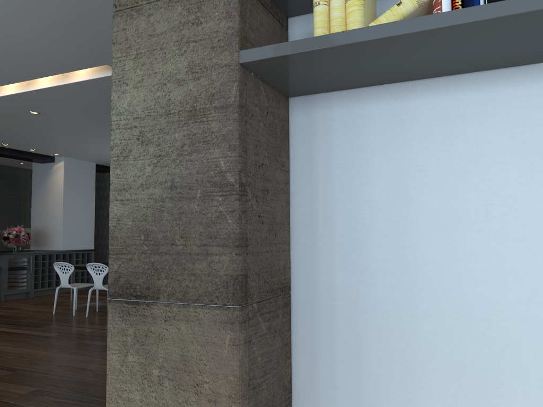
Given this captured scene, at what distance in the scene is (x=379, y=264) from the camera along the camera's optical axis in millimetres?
1629

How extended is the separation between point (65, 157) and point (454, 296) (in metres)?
10.4

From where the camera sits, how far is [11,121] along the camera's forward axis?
7187 mm

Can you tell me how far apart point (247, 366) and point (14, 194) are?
12.1 meters

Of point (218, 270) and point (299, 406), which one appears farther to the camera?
point (299, 406)

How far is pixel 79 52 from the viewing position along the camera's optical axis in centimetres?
455

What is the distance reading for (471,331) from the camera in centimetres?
150

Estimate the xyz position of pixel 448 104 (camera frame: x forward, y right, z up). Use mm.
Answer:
(1567, 591, 330)

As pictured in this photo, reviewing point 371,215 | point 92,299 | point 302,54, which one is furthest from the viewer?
point 92,299

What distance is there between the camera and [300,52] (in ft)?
4.47

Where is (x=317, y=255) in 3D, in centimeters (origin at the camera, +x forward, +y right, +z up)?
(172, 17, -19)

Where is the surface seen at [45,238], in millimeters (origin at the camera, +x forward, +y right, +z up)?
(10478, -5027, -786)

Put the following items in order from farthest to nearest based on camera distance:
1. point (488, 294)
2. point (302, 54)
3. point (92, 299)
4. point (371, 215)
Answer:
point (92, 299), point (371, 215), point (488, 294), point (302, 54)

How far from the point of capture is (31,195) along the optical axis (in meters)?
12.2

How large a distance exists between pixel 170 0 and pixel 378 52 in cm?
71

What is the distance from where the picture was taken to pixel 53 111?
262 inches

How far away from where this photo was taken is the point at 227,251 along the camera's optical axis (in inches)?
55.8

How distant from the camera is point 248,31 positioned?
1.51 m

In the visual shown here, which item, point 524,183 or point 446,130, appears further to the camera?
point 446,130

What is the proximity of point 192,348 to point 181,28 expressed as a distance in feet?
3.36

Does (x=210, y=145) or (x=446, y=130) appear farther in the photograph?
(x=446, y=130)

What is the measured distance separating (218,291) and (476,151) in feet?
3.07

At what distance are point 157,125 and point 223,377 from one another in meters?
0.83
